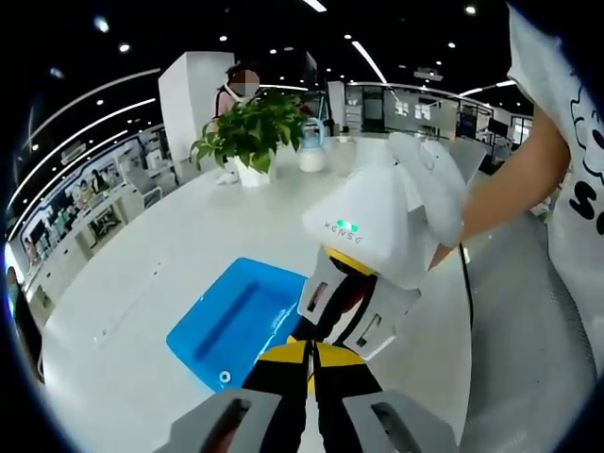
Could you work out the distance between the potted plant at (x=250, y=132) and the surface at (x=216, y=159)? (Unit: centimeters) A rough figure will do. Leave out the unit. 18
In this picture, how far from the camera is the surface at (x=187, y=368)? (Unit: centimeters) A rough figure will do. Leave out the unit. 20
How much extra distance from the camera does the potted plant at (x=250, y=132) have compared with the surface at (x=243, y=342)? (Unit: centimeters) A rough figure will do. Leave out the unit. 24
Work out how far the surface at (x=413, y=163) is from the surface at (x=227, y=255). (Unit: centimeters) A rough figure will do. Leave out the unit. 38
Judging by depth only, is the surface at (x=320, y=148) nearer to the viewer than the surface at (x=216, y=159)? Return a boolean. False
